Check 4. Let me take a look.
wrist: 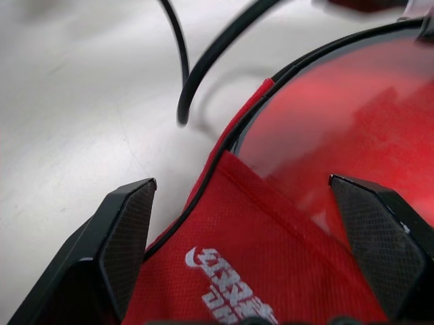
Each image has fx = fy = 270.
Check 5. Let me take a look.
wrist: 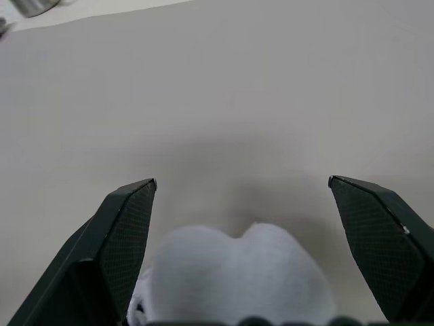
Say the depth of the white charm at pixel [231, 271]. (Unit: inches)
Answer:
3.7 inches.
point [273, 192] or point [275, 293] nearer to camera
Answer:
Should be point [275, 293].
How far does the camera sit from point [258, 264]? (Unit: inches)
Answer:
Close to 3.7 inches.
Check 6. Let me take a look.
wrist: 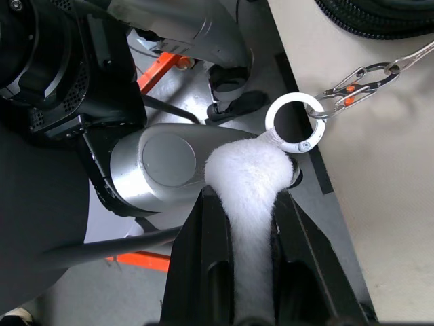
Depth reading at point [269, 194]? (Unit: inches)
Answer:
Depth: 3.0 inches.
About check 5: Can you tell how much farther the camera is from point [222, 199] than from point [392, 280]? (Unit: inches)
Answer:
Estimated 2.7 inches.
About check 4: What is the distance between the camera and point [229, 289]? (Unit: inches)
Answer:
Estimated at 3.6 inches.
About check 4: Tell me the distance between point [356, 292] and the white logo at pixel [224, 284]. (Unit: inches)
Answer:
About 1.7 inches apart.
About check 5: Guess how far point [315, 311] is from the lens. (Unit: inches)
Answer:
Depth: 3.4 inches.
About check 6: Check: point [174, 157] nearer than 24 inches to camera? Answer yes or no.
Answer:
yes
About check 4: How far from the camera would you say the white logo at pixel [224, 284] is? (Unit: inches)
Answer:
Estimated at 3.7 inches.
